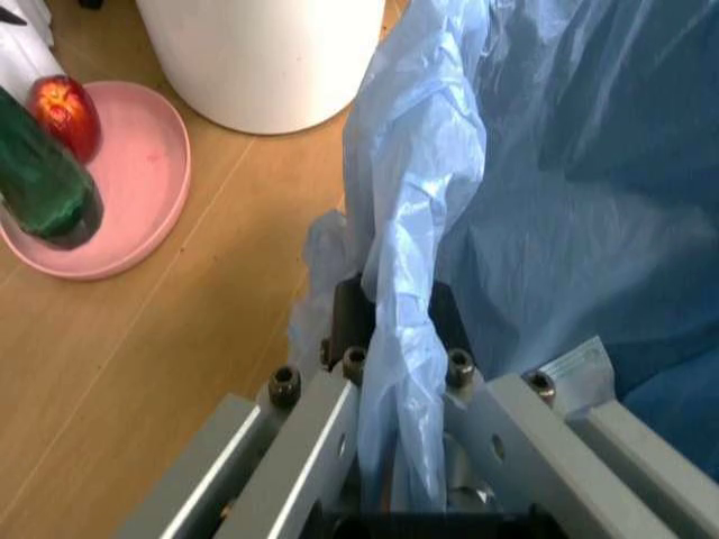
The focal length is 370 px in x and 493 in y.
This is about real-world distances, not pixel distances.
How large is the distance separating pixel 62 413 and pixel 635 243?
51.1 cm

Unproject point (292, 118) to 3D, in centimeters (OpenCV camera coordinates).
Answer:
(-8.8, -15.7, 49.2)

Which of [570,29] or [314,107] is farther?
[314,107]

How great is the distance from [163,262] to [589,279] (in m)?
0.44

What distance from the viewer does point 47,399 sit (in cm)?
37.4

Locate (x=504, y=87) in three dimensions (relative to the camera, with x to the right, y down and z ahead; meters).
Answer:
(0.077, -0.072, 0.186)

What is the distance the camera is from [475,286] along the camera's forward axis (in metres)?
0.25

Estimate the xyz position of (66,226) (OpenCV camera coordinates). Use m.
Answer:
(-0.326, -0.038, 0.401)

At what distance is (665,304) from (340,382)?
0.21m

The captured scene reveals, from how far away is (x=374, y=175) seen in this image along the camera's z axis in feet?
0.35

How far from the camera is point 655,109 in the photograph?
0.580 ft

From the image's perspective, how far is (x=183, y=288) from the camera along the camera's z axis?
0.43 m

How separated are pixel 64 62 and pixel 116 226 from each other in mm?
235

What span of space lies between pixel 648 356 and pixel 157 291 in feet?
1.51

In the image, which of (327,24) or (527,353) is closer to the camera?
(527,353)

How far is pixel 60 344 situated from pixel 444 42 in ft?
1.53

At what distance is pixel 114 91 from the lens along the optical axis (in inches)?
18.48

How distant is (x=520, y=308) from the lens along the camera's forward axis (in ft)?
0.77

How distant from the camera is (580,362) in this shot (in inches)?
8.72

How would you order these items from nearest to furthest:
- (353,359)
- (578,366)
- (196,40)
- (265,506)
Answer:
(265,506)
(353,359)
(578,366)
(196,40)

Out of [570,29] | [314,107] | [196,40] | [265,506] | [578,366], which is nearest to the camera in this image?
[265,506]

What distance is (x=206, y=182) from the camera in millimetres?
477

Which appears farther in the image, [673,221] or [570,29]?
[673,221]
